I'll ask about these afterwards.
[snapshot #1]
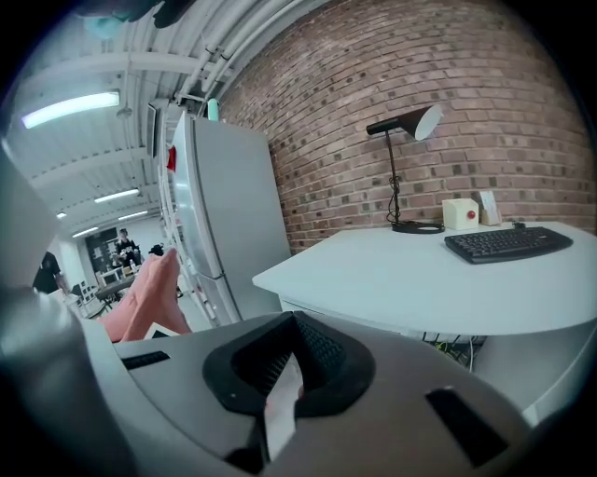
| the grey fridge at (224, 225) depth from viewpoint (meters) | 0.600 |
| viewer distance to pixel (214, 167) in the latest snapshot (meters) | 0.558 |
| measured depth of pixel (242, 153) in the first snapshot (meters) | 0.672 |
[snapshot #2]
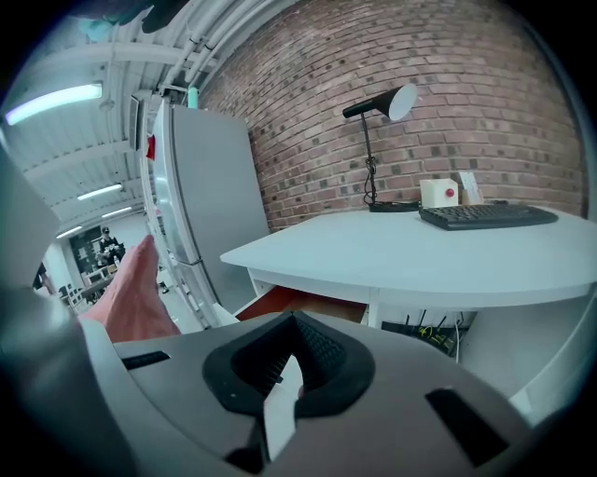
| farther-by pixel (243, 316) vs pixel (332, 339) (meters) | 0.241 |
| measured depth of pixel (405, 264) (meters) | 0.130 |
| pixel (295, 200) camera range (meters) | 0.807 |
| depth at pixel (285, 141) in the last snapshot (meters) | 0.712 |
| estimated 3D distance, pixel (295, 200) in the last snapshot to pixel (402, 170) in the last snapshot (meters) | 0.562 |
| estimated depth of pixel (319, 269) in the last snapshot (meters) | 0.165 |
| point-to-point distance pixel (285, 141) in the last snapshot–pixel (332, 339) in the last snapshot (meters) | 0.910 |
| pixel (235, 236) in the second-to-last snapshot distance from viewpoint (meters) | 0.641 |
